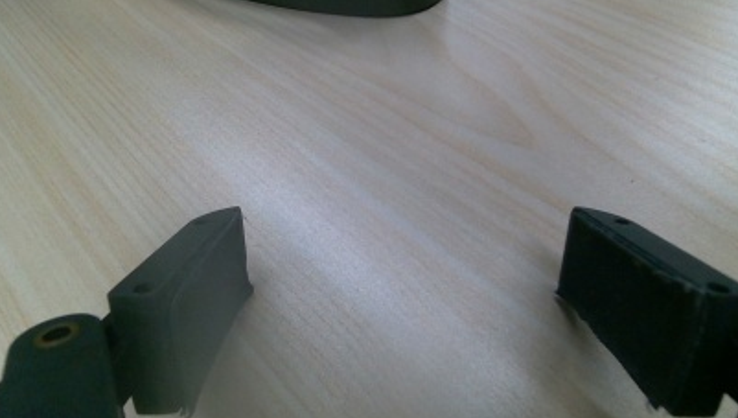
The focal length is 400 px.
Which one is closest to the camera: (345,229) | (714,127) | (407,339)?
(407,339)

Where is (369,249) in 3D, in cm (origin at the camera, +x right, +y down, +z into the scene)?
(0.0, 1.4, 13.7)

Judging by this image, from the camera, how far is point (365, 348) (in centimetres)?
11.9

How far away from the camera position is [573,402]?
0.111m

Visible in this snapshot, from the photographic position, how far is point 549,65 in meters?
0.188

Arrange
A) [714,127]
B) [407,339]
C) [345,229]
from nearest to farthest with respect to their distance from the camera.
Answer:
[407,339] → [345,229] → [714,127]

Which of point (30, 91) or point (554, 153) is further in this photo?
point (30, 91)

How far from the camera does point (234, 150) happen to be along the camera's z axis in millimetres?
163

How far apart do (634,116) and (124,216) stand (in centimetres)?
20.8

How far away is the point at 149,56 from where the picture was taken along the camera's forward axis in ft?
0.646

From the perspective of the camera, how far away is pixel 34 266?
0.448ft

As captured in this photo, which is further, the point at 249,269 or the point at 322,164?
the point at 322,164

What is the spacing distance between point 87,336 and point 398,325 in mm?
83

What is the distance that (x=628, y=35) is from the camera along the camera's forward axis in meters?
0.200

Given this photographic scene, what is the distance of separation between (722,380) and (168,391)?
0.307 ft

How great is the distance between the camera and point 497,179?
15.2 cm

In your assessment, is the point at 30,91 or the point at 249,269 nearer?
the point at 249,269

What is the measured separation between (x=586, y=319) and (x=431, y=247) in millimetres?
55

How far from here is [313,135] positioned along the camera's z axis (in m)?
0.166

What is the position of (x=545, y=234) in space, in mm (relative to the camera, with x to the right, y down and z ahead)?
(61, 9, 139)

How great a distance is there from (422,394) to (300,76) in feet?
0.474

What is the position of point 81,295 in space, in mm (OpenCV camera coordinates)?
(-94, 28, 131)

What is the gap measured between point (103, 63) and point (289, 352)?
174 mm
